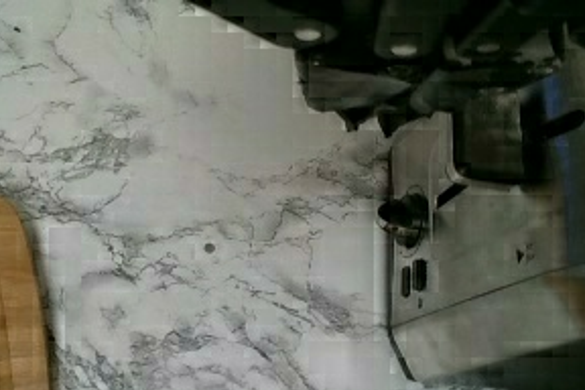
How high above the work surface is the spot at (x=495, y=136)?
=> approx. 15 cm
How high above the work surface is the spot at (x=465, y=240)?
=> approx. 10 cm
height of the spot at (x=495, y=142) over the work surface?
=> approx. 15 cm
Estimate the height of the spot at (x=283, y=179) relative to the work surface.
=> approx. 0 cm
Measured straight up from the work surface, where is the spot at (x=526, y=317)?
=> approx. 13 cm
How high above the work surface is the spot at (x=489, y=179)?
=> approx. 15 cm
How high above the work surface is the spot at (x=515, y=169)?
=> approx. 15 cm
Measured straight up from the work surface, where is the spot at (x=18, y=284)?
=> approx. 2 cm
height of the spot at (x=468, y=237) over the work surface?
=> approx. 11 cm
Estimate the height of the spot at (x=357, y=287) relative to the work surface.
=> approx. 0 cm
